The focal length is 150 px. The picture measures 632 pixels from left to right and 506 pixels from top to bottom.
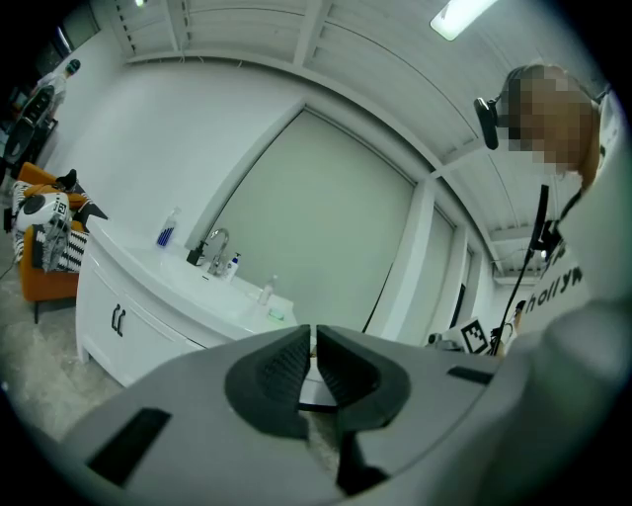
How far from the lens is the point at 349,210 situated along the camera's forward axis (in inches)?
48.49

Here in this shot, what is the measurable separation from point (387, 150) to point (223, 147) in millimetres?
1541

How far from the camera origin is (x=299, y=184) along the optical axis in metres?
1.12

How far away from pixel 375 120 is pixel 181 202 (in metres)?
1.89

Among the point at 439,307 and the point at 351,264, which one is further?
the point at 439,307

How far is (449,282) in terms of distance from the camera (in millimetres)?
1535

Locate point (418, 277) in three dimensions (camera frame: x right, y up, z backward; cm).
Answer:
(94.2, -21.7, -122.2)

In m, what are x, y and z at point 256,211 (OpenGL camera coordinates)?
(-0.436, 0.304, -1.021)

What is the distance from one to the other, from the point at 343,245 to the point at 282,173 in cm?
75.7

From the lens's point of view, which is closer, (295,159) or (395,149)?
(295,159)

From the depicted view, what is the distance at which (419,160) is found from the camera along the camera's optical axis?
1.33m

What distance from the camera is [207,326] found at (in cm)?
33.6

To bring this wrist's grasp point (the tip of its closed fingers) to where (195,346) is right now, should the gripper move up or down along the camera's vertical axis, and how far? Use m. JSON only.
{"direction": "down", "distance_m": 0.236}

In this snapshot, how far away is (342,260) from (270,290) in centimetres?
65.3

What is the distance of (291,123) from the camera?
3.732 feet

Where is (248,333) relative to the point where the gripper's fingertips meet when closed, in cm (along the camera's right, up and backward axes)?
(-19.6, -16.8, -25.5)

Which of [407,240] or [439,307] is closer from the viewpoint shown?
[407,240]

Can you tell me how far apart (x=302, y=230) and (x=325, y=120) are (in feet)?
3.96

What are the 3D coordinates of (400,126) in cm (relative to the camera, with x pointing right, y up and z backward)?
(82.8, 125.3, -109.4)

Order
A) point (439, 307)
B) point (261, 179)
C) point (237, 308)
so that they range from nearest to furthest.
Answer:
point (237, 308), point (261, 179), point (439, 307)

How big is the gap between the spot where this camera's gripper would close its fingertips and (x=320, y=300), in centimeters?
107.5

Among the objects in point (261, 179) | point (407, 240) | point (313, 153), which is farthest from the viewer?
point (407, 240)

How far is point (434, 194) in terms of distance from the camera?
151.9cm

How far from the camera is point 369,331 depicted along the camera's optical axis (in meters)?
1.20

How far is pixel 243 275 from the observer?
38.58 inches

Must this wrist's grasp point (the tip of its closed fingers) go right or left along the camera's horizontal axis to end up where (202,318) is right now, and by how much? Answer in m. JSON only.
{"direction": "left", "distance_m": 0.319}

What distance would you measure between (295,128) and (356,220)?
103.3 centimetres
